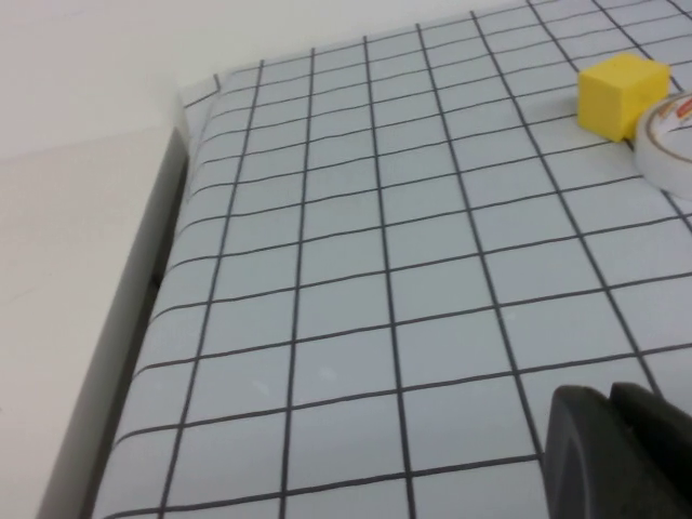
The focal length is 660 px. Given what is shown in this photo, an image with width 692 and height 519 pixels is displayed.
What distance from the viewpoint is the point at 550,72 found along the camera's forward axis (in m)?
0.478

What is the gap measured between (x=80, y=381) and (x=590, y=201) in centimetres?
30.4

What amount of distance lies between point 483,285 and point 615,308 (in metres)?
0.059

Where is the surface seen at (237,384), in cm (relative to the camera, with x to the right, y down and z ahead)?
(-5.1, 5.4, 30.0)

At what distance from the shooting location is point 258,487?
25.4 cm

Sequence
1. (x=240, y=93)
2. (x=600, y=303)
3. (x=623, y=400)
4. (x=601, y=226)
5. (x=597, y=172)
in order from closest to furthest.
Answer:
(x=623, y=400) → (x=600, y=303) → (x=601, y=226) → (x=597, y=172) → (x=240, y=93)

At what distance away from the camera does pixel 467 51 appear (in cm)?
54.3

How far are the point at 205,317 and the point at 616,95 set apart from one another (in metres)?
0.256

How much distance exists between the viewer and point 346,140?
1.524 feet

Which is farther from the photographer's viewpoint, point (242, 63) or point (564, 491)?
point (242, 63)

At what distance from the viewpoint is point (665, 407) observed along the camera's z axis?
4.06 inches

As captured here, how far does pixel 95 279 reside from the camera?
466 mm

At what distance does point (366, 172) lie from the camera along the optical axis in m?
0.424

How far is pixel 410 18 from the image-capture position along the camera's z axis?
0.612 m

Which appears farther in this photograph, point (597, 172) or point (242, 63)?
point (242, 63)

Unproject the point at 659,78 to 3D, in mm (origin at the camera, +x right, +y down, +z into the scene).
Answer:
(174, -105, 373)

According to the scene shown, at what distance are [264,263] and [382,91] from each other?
0.214 m

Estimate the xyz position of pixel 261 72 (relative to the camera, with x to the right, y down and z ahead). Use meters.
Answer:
(-0.080, -0.176, 0.604)

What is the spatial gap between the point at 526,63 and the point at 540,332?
287 mm

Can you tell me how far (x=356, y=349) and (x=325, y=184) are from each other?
15.4 centimetres

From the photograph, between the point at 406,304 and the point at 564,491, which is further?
the point at 406,304

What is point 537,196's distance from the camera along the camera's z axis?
1.193 feet

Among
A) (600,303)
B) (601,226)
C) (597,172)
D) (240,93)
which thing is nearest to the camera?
(600,303)
